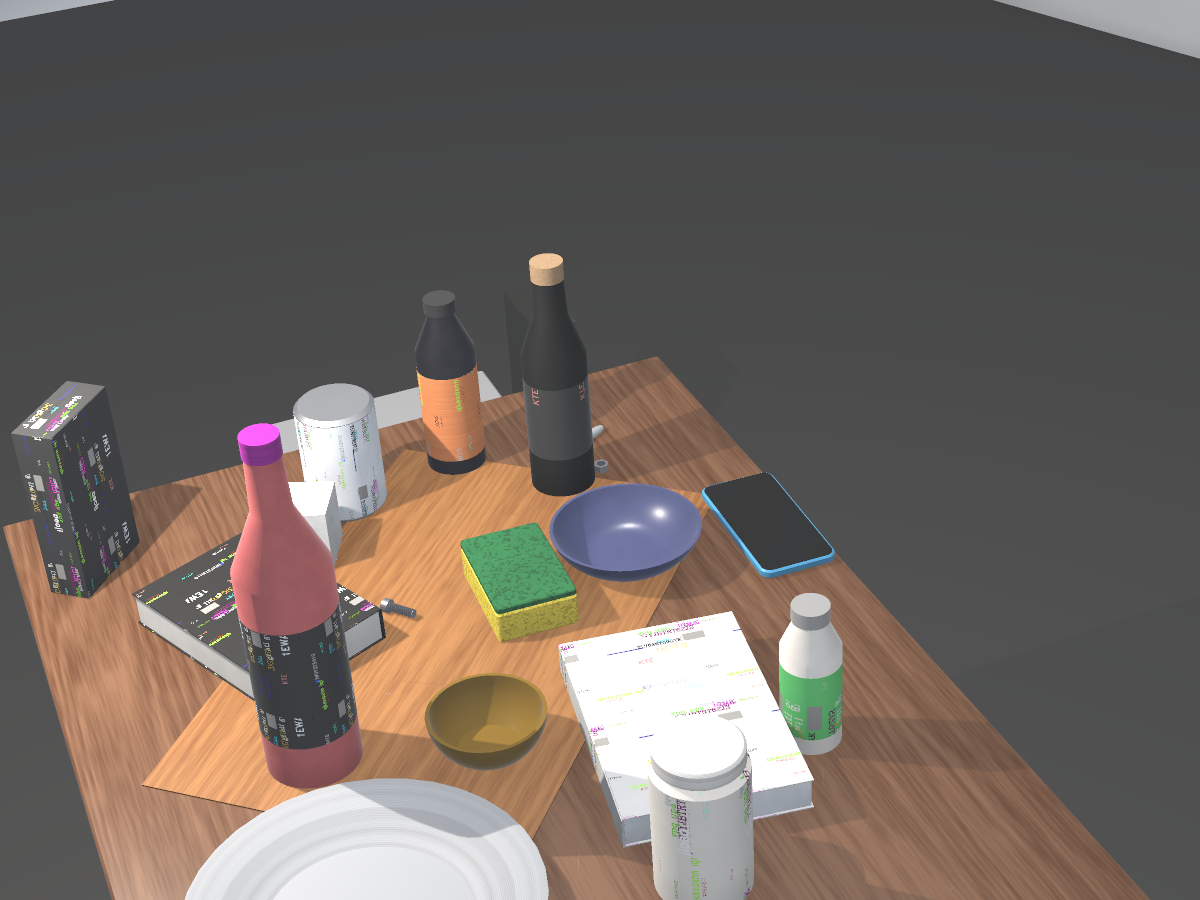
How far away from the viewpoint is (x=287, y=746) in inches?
61.36

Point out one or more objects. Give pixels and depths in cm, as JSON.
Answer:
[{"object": "box", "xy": [76, 488], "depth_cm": 176.5}, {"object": "bottle", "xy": [449, 389], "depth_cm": 189.1}]

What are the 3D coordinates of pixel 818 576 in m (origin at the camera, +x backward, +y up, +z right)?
(-1.775, -0.110, 0.190)

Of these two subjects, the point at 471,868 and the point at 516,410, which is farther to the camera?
the point at 516,410

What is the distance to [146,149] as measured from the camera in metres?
4.99

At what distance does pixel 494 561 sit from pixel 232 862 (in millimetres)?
381

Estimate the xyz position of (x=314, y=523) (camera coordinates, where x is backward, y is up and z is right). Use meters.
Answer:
(-1.797, -0.065, -0.252)

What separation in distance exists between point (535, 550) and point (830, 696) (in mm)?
331

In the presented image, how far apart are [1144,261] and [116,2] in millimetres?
3158

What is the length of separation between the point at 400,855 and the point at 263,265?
3058 mm

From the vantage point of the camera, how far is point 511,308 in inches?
120.89

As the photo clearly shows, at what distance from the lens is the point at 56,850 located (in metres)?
2.92

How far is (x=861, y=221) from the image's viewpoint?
4.44 meters

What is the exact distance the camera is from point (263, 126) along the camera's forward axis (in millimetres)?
5064

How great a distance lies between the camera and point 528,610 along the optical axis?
5.611 ft

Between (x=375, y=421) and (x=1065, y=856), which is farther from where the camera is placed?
(x=375, y=421)

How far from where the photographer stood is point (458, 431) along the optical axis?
1.92 meters

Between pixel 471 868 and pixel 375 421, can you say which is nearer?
pixel 471 868
